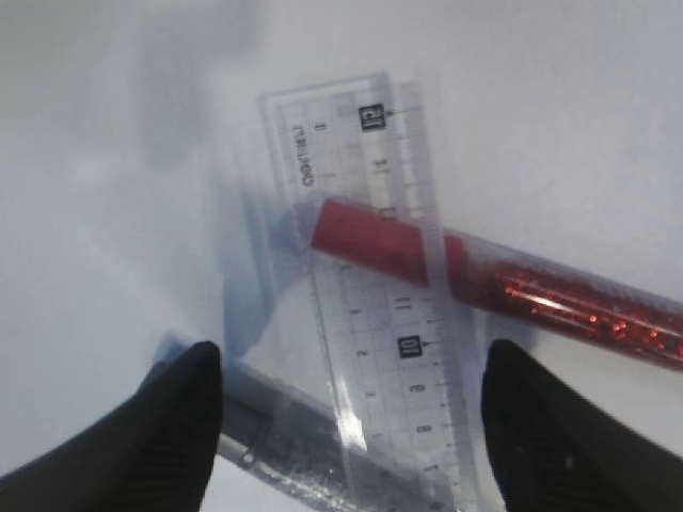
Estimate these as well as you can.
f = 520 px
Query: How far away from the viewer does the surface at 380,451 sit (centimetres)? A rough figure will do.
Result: 13 centimetres
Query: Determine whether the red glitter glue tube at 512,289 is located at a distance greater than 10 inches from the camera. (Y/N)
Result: N
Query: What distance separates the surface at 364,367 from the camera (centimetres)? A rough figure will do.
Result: 13 centimetres
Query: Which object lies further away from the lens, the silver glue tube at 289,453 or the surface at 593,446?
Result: The silver glue tube at 289,453
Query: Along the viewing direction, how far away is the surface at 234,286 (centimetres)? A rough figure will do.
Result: 13 centimetres
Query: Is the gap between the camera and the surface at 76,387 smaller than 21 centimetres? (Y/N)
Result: Y
